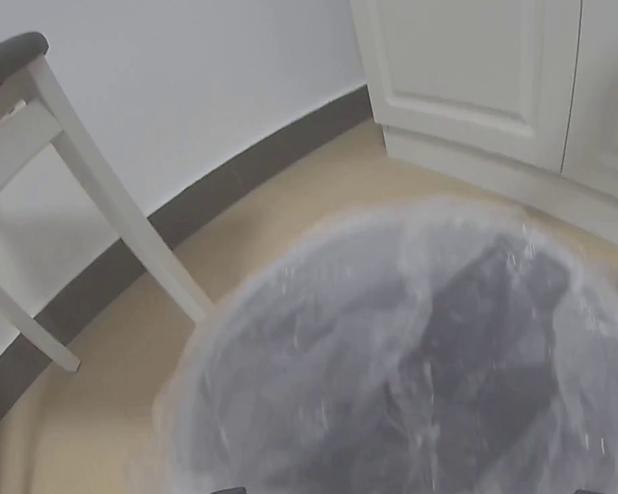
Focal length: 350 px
Question: Who is nearer to the camera, pixel 502,79 or pixel 451,299?
A) pixel 502,79
B) pixel 451,299
Answer: B) pixel 451,299

Question: Between pixel 609,225 and pixel 236,333, which is further from where the shot was taken?
A) pixel 609,225
B) pixel 236,333
Answer: A) pixel 609,225

Question: i need the depth for pixel 108,305
A) 72 centimeters
B) 126 centimeters
C) 42 centimeters
Answer: A) 72 centimeters

Question: Where along the depth axis is pixel 507,93, counting from the camera?
A) 25 centimeters
B) 44 centimeters
Answer: B) 44 centimeters

Question: how far apart pixel 108,305 and pixel 236,333
A) 33 centimeters
B) 257 centimeters
C) 130 centimeters
D) 66 centimeters
Answer: D) 66 centimeters

